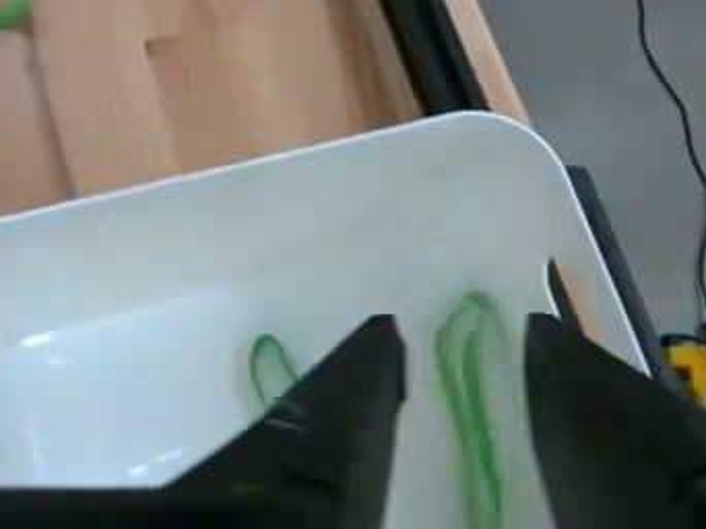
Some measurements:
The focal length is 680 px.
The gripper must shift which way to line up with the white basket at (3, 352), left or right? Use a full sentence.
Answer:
Relative to my fingers, the white basket is on my left.
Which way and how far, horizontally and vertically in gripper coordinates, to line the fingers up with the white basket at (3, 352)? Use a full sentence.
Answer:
In gripper coordinates, pointing the fingers straight at the white basket at (3, 352) calls for a shift of 14.1 centimetres left and 5.4 centimetres down.
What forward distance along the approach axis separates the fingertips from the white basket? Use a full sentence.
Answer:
The white basket lies ahead of the gripper tips, along the gripper axis, by 9.1 centimetres.
